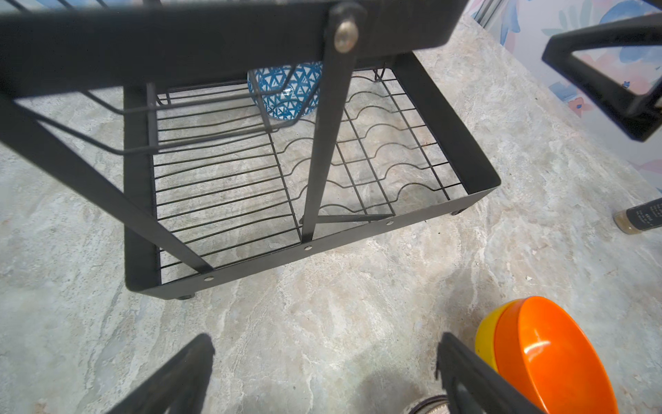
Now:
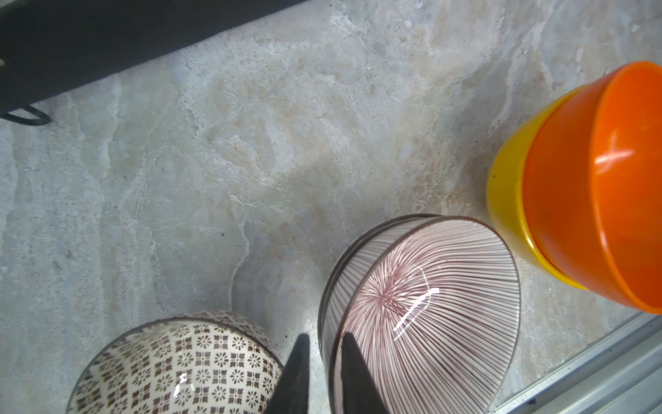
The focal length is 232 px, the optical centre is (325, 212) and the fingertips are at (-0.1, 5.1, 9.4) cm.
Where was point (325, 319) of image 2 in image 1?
out of view
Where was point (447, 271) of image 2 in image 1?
out of view
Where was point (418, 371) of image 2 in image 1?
out of view
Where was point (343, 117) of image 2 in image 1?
[376, 299]
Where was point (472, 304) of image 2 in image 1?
out of view
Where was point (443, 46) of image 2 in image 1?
[431, 259]
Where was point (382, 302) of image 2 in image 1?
out of view
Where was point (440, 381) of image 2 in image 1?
out of view
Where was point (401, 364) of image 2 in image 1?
out of view
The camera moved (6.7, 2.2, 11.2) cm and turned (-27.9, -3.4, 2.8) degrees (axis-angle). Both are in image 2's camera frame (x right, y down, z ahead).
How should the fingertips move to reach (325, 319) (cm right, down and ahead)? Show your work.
In image 1: out of view, so can't triangulate
Estimated depth ≈ 10.6 cm
Right of the camera ≈ 0.0 cm
Down from the camera ≈ 4.6 cm
From the fingertips = (right, down, depth) − fingertips = (0.0, 4.6, 10.6) − (-0.1, 5.1, 9.4) = (0.1, -0.5, 1.2) cm
If I closed now, would that point be between the fingertips? maybe
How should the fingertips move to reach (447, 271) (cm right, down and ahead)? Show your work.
In image 1: out of view, so can't triangulate
Estimated depth ≈ 13.5 cm
Right of the camera ≈ 7.1 cm
Down from the camera ≈ 3.2 cm
From the fingertips = (right, down, depth) − fingertips = (7.1, 3.2, 13.5) − (-0.1, 5.1, 9.4) = (7.2, -1.9, 4.1) cm
If I closed now, would that point be between the fingertips? no
